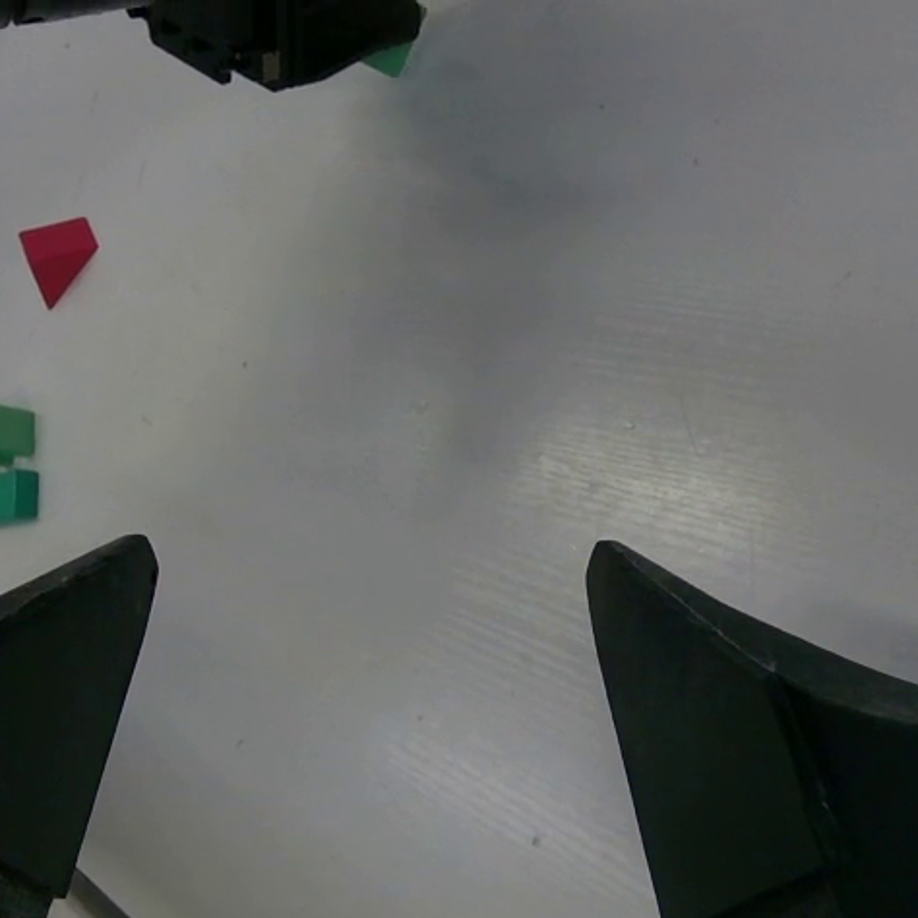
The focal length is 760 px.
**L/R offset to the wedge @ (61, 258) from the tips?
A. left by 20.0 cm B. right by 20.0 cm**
A

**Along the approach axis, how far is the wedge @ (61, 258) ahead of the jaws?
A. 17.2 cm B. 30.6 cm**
B

